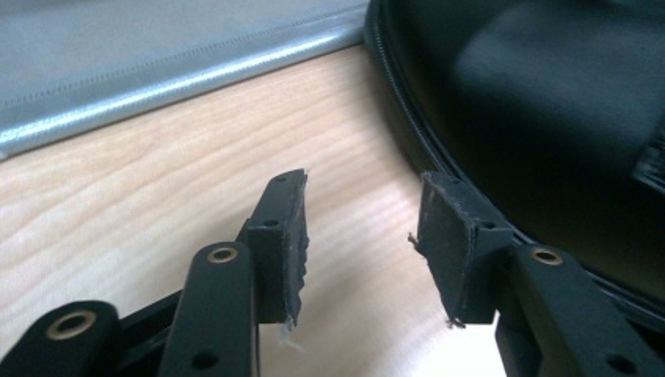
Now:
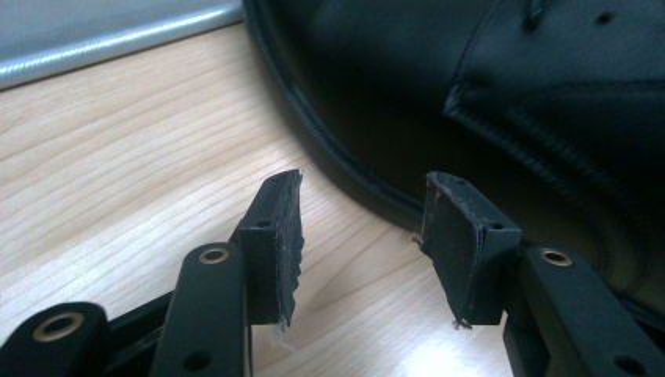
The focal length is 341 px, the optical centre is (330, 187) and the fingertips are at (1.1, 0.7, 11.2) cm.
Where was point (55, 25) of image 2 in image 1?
[181, 50]
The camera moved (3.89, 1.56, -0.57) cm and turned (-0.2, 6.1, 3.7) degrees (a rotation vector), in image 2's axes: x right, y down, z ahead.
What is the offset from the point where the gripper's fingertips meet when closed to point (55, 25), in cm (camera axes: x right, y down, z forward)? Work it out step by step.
In image 1: (181, 50)
Lens distortion: small
Without the rotation = (181, 50) rotated by (0.2, -6.1, -3.7) degrees = (126, 53)
Disparity in x = 126 - 55 = 71 px
Pixels from centre = 126 - 330 = -204 px
Depth = (focal length · move right - pixels from centre · move ahead) / disparity = (341 · 3.89 - (-204) · (-0.57)) / 71 = (1326.49 - 116.28) / 71 = 1210.21 / 71 = 17.0 cm
Right of the camera ≈ -13.9 cm
Down from the camera ≈ -8.2 cm
From the fingertips = (right, down, depth) - fingertips = (-13.9, -8.2, 17.0) - (1.1, 0.7, 11.2) = (-15.0, -8.9, 5.8) cm
If I closed now, would that point be between the fingertips? no
